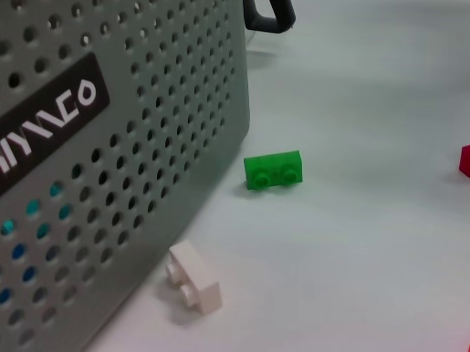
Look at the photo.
the green block at (275, 170) width, estimated (cm) ... 1.7
nearer to lens (the green block at (275, 170) / the black logo label) ... black logo label
the white block at (187, 272) depth value (cm) ... 24.1
the white block at (187, 272) width across (cm) ... 1.5
